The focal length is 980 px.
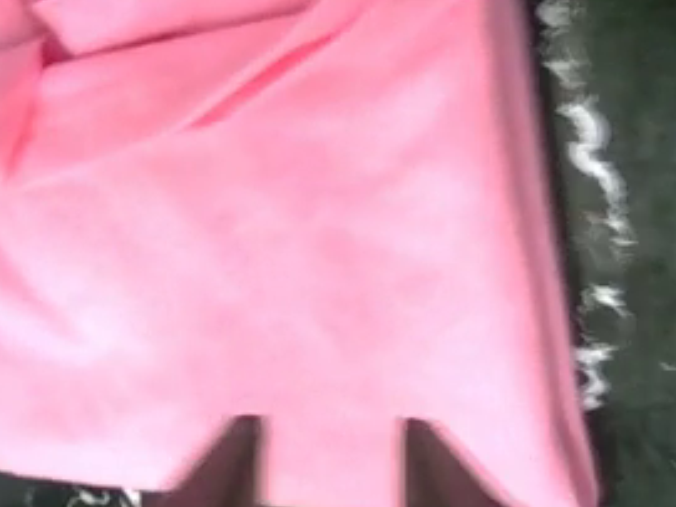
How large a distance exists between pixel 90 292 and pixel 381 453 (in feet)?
0.35

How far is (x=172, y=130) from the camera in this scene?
0.25 metres

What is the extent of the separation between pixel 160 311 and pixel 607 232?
0.453 ft

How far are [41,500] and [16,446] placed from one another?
0.06m

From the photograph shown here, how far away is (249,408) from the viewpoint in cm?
29.8

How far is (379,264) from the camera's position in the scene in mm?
253

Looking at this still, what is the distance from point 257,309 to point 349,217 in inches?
1.81

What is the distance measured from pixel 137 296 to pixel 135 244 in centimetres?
1.8

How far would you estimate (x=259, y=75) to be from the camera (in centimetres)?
23.3

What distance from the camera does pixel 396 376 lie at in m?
0.26

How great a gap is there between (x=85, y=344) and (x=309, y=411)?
3.37 inches

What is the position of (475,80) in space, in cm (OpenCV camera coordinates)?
(3.0, -3.8, 21.7)

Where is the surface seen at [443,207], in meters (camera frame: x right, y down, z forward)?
(0.025, -0.011, 0.236)

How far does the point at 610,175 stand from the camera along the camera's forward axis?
23.2 cm

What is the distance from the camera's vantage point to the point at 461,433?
26.1 centimetres

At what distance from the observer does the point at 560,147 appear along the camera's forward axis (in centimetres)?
23.5

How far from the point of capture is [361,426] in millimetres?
278

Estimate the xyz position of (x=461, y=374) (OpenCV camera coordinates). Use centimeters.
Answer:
(3.2, 3.2, 25.3)
